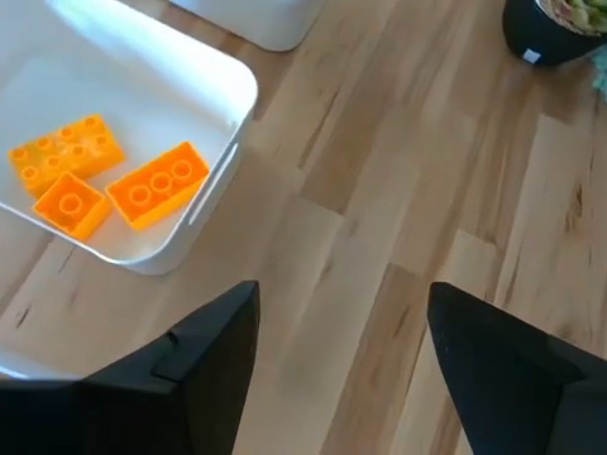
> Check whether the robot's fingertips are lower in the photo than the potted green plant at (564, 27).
yes
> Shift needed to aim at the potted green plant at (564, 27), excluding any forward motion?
191 mm right and 99 mm up
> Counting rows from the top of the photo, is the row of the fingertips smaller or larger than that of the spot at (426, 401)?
smaller
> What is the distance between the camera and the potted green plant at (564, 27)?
328 mm
